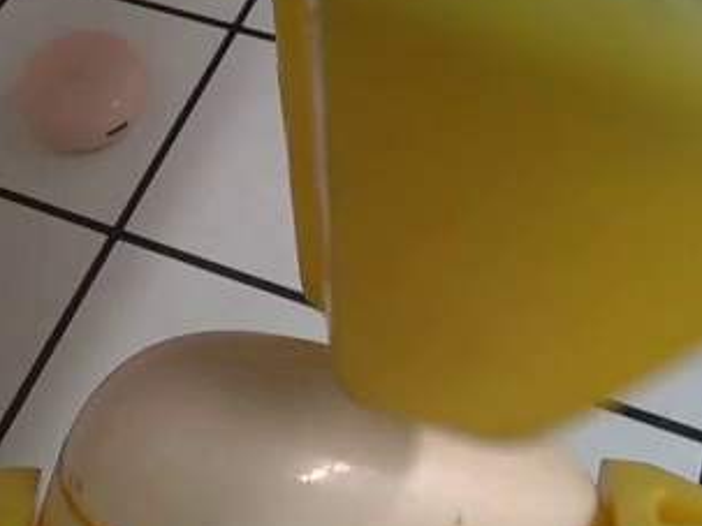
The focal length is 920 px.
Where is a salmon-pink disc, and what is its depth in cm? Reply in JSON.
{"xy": [86, 91], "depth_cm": 32.8}
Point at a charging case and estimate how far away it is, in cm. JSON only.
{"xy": [318, 478], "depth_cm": 7.4}
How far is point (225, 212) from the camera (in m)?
0.32
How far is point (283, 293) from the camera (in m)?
0.30
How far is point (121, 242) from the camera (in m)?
0.32
